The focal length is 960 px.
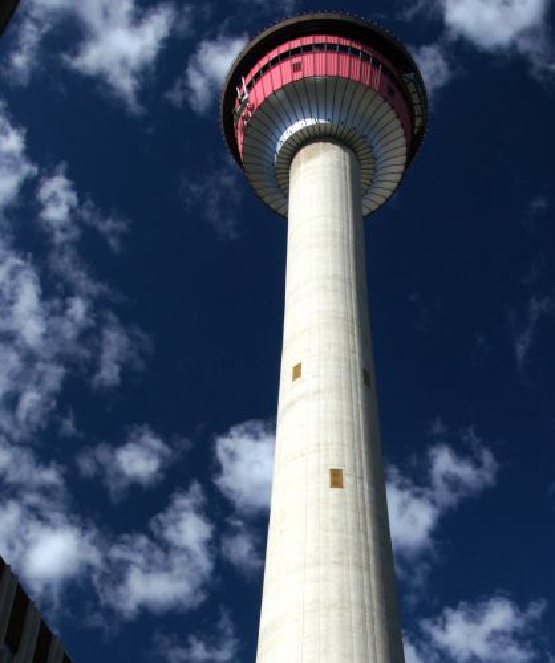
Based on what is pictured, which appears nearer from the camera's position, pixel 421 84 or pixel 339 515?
pixel 339 515

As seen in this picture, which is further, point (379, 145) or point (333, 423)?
point (379, 145)

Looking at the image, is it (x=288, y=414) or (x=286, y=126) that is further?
(x=286, y=126)

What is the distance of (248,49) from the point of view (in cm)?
6137

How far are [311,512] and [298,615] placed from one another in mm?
4218

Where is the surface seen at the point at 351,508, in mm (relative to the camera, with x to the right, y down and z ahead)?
(2755, 6615, 35774)

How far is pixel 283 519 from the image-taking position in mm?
36671

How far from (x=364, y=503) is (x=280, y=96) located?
3064 centimetres

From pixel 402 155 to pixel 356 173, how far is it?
6600mm

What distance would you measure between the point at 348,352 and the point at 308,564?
11.5 meters

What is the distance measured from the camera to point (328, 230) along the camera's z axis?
50.0 meters

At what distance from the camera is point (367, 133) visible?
58852 millimetres

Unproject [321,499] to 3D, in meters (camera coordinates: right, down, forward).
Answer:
(1.68, 6.31, 36.04)

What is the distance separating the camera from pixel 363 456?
125 feet

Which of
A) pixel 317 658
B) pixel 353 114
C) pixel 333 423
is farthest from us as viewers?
pixel 353 114

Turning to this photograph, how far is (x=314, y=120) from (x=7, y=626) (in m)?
35.1

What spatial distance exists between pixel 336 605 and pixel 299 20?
39326 mm

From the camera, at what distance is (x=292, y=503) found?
36.8 m

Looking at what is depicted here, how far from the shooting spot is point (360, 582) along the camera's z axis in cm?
3351

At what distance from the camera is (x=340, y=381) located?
134ft

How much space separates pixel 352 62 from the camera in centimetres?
5866

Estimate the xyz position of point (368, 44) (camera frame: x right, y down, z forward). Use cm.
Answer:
(565, -1780, 6043)

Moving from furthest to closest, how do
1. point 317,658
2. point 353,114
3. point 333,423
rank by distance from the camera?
point 353,114
point 333,423
point 317,658
